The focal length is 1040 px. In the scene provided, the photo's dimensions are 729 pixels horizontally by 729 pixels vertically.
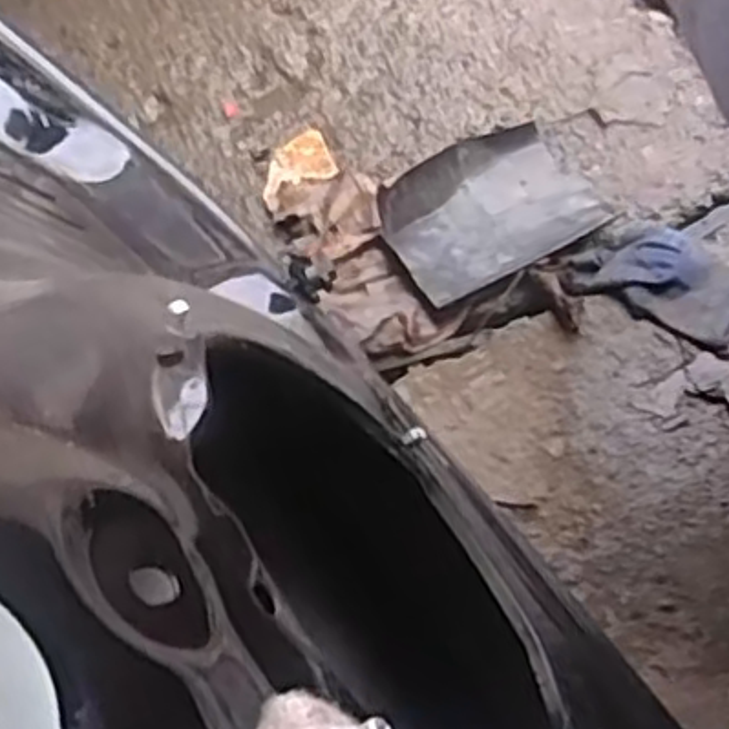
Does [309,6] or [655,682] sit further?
[309,6]

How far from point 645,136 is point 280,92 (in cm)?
28.1

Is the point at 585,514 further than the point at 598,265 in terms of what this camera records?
No

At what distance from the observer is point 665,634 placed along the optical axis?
493 mm

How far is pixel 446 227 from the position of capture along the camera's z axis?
0.668 meters

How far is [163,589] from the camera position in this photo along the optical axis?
17.4cm

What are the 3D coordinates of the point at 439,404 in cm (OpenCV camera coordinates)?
(4.3, 2.2, 59.3)

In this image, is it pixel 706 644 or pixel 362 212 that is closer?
pixel 706 644

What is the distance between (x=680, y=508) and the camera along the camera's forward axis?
1.758ft

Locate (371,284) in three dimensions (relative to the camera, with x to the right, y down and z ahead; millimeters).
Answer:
(5, -51, 658)

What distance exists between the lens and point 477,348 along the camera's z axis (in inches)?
24.67

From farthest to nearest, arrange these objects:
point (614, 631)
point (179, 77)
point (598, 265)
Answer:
1. point (179, 77)
2. point (598, 265)
3. point (614, 631)

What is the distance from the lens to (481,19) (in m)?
0.830

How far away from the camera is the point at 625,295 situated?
24.65 inches

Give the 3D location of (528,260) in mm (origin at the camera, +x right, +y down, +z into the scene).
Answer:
(103, -65, 643)

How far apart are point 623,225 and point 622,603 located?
27.0 centimetres

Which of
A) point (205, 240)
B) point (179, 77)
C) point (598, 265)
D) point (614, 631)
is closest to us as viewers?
point (205, 240)

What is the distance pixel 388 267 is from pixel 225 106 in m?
0.224

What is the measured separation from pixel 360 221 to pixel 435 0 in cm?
26.6

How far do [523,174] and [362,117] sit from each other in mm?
144

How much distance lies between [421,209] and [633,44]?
0.817ft

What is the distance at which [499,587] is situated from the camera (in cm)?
32.2

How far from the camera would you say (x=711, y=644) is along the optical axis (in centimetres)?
48.6
